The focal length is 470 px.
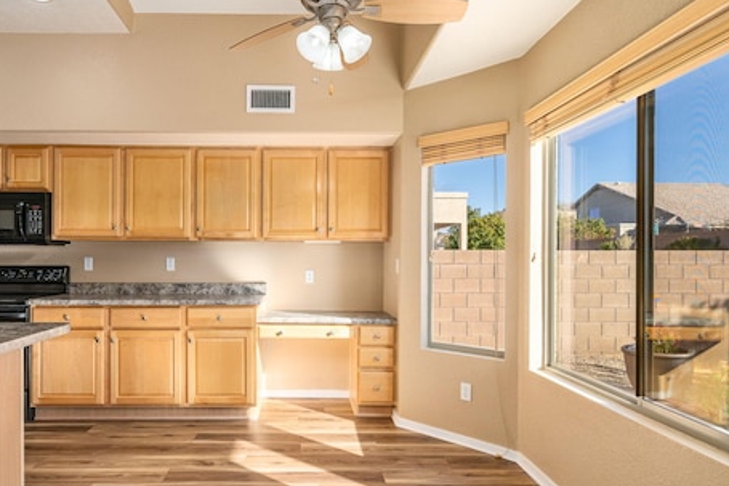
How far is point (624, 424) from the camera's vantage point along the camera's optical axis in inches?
82.4

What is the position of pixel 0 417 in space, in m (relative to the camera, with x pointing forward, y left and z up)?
(1.86, 1.58, -0.76)

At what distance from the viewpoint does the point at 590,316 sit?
8.32 feet

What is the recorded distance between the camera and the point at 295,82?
11.4ft

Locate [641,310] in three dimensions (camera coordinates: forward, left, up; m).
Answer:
(2.16, -1.16, -0.29)

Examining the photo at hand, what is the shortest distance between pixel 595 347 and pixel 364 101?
2.20 meters

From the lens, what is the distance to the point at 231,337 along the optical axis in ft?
11.5

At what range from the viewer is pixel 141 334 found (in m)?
3.40

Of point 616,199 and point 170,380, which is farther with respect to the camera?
point 170,380

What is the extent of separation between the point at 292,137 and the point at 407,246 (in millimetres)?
1199

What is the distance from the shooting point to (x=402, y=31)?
350 centimetres

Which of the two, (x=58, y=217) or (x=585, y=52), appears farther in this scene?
(x=58, y=217)

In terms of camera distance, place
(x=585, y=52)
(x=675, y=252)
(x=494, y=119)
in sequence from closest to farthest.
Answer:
(x=675, y=252) → (x=585, y=52) → (x=494, y=119)

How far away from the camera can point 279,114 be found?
3465 mm

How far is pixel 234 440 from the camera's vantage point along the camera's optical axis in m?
3.11

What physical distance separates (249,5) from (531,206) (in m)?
2.39

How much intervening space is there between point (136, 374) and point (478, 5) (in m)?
3.26

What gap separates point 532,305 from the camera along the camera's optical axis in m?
2.89

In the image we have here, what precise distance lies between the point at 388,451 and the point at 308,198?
1948mm

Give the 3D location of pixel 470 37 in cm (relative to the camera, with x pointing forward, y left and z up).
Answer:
(267, -55, 111)

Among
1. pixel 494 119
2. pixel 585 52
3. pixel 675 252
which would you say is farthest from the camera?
pixel 494 119

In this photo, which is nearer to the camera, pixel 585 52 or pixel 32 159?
pixel 585 52

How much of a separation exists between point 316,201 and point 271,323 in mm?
1032
